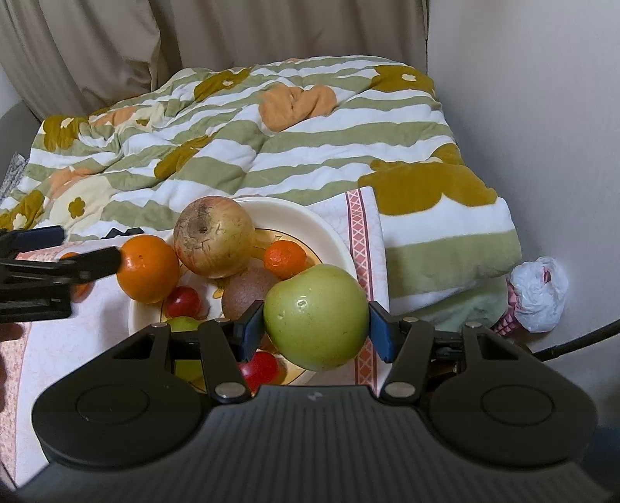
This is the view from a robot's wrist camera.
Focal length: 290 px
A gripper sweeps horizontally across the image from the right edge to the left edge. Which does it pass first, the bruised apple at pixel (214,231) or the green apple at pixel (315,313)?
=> the green apple
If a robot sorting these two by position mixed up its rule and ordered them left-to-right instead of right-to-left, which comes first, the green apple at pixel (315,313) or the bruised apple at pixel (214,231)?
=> the bruised apple
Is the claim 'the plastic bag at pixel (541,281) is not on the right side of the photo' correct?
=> no
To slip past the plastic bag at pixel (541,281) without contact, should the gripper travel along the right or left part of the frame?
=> left
